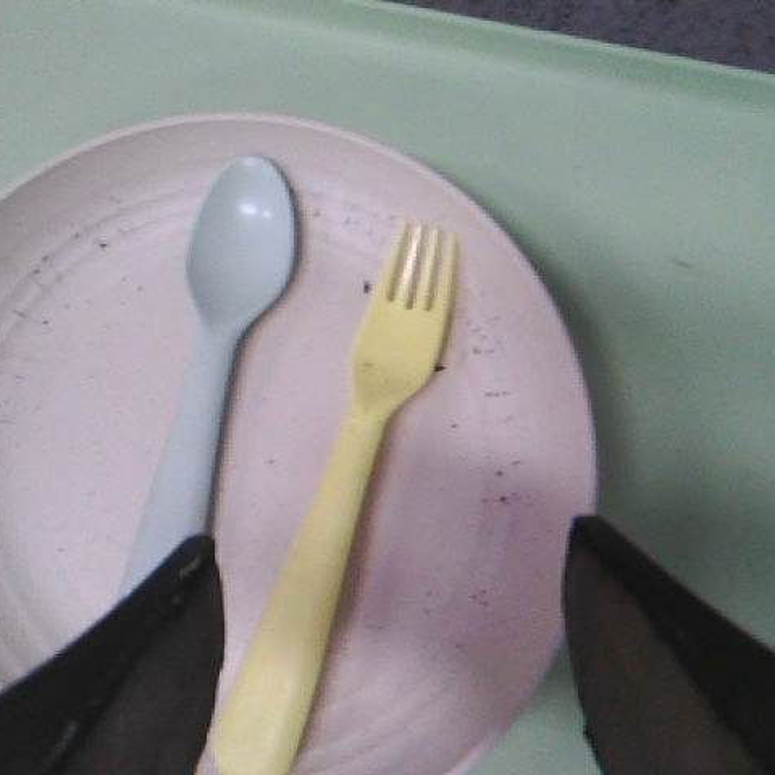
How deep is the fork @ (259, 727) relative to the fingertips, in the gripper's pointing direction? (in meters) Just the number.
0.059
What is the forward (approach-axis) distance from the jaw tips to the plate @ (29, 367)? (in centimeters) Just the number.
13.1
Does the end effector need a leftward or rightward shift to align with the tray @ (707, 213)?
right
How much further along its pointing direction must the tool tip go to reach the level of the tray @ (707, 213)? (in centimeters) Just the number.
15.1
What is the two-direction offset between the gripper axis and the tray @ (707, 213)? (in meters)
0.095 to the right, 0.029 up
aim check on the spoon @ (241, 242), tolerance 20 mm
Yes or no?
No
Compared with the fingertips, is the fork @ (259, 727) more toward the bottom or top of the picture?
Bottom
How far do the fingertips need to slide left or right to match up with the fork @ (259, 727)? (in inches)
1.4 to the left
